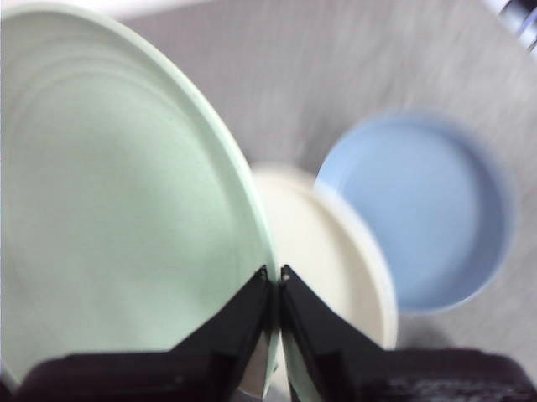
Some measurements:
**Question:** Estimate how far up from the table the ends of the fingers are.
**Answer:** The tips are 28.5 cm up.

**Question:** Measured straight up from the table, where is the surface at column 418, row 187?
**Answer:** Its height is 11.8 cm.

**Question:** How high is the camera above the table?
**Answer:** It's 41.5 cm up.

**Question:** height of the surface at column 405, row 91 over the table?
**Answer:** It's 0.0 cm up.

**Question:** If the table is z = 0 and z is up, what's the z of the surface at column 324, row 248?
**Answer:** It's 13.6 cm up.

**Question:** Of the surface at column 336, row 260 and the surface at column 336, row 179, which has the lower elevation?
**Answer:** It's the surface at column 336, row 179.

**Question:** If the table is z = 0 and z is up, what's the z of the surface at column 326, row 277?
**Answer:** Its height is 12.2 cm.

